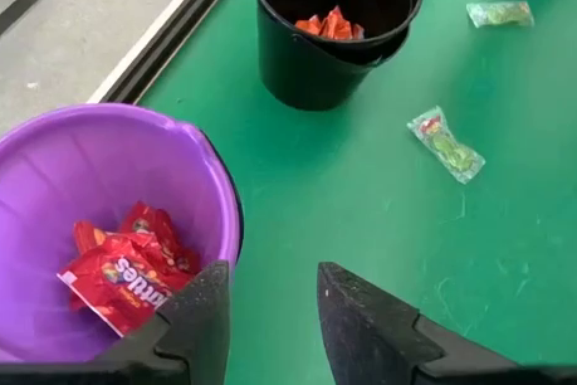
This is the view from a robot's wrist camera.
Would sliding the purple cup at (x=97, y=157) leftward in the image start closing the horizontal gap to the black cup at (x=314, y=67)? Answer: no
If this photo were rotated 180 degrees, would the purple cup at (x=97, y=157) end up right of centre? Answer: yes
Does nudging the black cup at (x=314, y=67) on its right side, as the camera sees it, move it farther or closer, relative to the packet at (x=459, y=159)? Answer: farther
